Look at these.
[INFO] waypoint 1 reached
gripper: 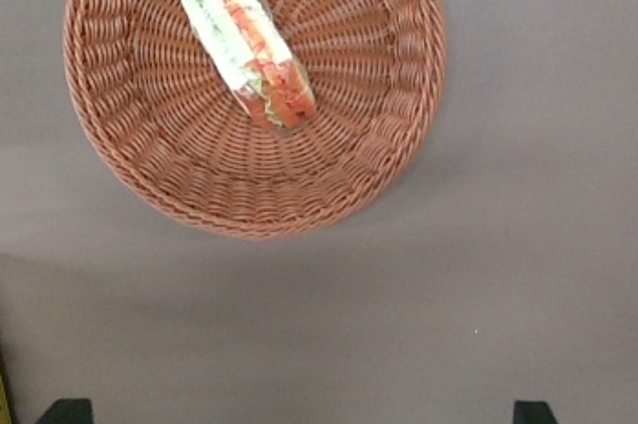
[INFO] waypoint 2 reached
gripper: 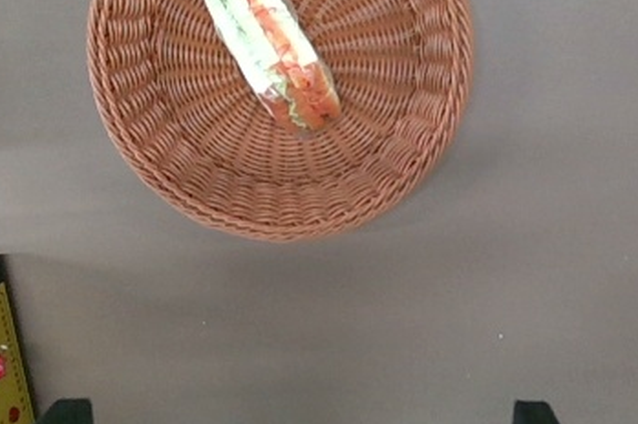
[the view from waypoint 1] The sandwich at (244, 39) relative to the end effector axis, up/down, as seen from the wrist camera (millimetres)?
Up 97 millimeters.
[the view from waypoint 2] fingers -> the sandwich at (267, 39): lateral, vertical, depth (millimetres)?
Left 50 millimeters, up 97 millimeters and forward 343 millimeters.
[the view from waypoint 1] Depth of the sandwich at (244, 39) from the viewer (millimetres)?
491 millimeters.
